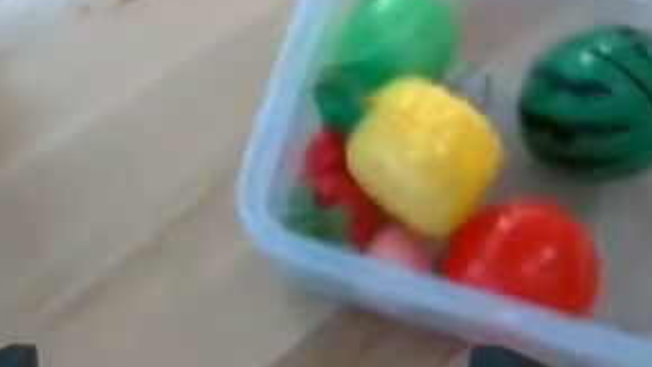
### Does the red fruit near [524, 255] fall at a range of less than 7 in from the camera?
Nope

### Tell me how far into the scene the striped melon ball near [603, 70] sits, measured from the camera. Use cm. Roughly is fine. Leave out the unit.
30

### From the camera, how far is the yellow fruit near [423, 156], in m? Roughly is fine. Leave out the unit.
0.27

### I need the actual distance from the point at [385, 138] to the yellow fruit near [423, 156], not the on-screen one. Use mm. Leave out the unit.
15

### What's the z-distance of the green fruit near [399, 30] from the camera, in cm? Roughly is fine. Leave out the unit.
30

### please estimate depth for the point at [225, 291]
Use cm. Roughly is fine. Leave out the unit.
30

